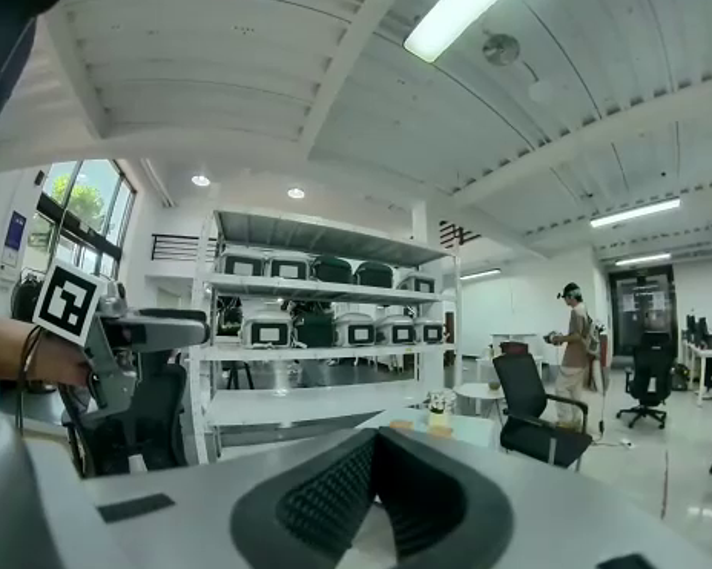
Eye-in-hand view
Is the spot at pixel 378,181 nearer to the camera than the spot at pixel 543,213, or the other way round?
the spot at pixel 378,181

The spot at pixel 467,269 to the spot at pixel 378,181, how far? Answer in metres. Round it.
3.9m

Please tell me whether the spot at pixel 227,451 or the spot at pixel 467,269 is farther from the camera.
the spot at pixel 467,269

